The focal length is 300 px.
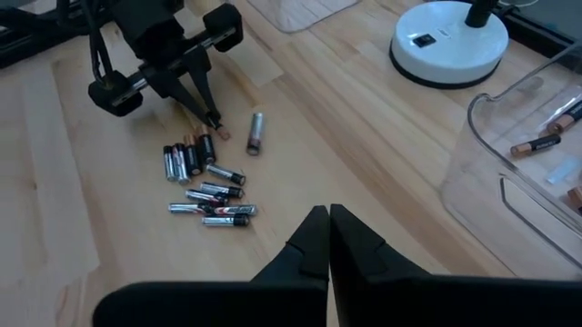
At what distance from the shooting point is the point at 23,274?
28.0cm

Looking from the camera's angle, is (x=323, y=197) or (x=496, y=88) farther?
(x=496, y=88)

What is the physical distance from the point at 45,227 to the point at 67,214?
0.02 meters

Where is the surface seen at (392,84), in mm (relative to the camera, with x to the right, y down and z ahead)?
(118, -95, 348)

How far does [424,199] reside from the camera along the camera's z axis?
0.888 feet

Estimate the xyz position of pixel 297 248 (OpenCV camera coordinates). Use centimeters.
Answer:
(0.1, 2.0, 7.1)

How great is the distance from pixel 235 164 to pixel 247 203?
4.8 centimetres

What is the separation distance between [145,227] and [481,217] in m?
0.31

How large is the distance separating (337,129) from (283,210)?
0.11 metres

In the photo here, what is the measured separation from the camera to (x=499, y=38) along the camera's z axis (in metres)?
0.33

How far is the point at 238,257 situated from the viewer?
0.866ft

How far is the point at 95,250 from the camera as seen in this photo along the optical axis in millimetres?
284

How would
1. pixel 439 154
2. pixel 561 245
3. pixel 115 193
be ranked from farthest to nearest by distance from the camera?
pixel 115 193 > pixel 439 154 > pixel 561 245

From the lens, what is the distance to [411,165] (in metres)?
0.29

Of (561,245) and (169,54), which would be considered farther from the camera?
(169,54)

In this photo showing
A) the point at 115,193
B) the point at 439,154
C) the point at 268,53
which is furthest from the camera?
the point at 268,53

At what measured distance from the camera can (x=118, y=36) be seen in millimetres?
470

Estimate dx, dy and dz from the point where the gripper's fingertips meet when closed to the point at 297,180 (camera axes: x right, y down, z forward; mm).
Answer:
(-5, -3, 187)

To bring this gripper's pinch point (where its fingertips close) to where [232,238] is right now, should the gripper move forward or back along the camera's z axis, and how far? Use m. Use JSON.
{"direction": "forward", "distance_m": 0.165}

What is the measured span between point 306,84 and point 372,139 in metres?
0.11

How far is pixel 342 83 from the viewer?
0.36 meters

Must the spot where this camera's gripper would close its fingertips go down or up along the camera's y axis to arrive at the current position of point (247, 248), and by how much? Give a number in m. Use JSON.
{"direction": "down", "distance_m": 0.057}

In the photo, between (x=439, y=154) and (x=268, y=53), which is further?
(x=268, y=53)

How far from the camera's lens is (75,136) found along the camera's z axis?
0.37 meters

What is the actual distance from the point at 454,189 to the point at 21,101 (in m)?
0.56

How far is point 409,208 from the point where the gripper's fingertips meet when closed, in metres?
0.19

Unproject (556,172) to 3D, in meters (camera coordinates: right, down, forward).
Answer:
(0.241, 0.007, 0.267)
